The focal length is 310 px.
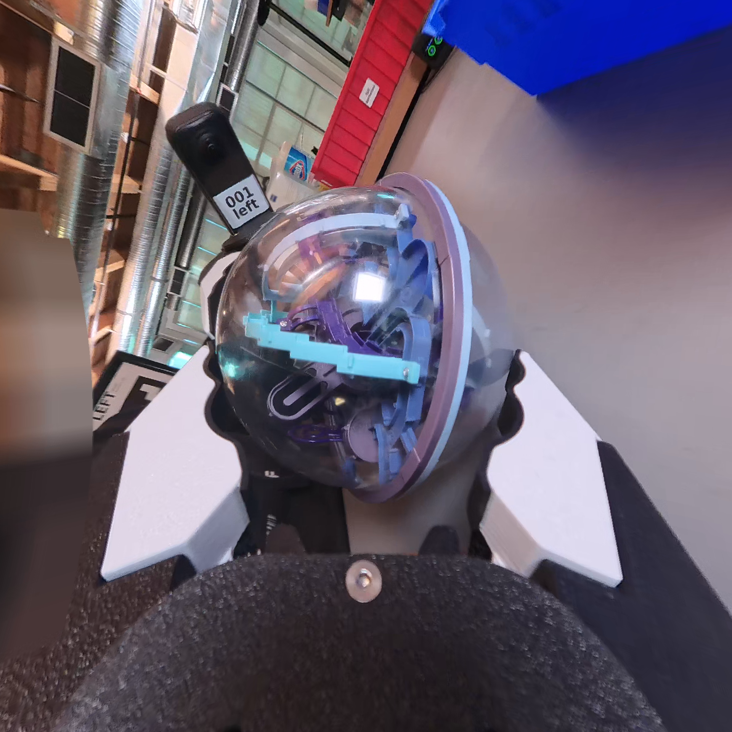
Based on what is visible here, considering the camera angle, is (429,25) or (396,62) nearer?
(429,25)

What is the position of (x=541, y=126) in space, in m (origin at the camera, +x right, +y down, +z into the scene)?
(0.132, -0.180, 0.231)

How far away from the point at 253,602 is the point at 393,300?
10.0 cm

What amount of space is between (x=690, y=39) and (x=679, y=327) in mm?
151

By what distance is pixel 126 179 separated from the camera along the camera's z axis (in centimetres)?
455.0

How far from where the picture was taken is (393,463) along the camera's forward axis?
123mm

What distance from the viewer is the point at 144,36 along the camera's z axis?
3.675 m

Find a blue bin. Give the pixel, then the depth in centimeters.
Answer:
[594,35], 16.9 centimeters

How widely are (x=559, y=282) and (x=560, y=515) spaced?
0.482 feet

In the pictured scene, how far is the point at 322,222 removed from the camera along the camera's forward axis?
132mm

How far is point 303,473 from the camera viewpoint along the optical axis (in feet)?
0.466

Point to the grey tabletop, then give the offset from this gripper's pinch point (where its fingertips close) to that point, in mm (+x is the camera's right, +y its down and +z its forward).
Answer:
(594, 238), offset (118, -52, 7)

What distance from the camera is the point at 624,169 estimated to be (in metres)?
0.158

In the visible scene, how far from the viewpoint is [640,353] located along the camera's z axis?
0.123 meters

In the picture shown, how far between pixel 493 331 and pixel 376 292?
51mm

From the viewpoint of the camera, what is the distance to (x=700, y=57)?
14.1 centimetres

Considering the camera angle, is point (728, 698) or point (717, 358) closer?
point (728, 698)

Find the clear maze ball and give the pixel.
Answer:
[348, 341]

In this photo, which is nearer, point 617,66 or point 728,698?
point 728,698

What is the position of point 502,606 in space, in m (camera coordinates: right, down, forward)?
(0.021, 0.037, 0.047)
